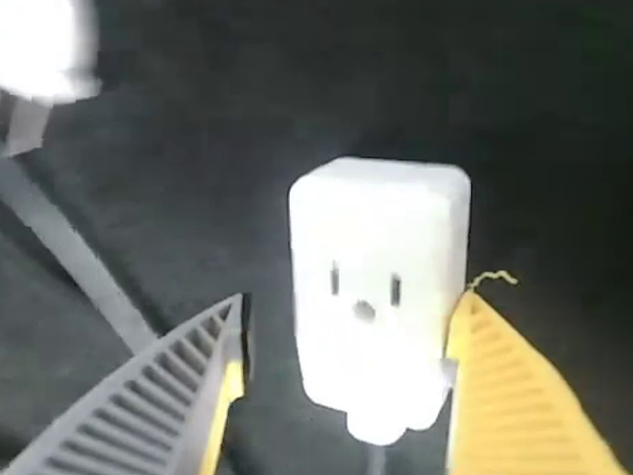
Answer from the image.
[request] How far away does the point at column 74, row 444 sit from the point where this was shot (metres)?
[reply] 0.087 metres
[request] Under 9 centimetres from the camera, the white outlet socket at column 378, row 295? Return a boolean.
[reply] false
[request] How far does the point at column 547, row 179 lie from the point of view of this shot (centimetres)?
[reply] 13.0 centimetres
